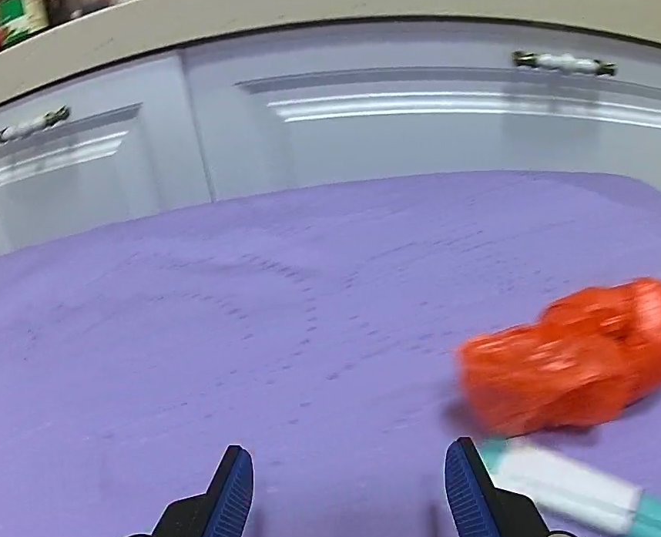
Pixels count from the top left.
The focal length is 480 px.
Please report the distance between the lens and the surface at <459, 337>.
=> 201 millimeters
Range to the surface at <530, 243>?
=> 257 millimeters
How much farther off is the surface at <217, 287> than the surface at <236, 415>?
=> 76 millimeters
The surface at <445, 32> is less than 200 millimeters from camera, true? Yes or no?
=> No
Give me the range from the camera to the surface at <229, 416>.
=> 177 millimeters
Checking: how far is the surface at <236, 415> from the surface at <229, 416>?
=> 3 millimeters
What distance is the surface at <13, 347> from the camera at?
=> 229 millimeters
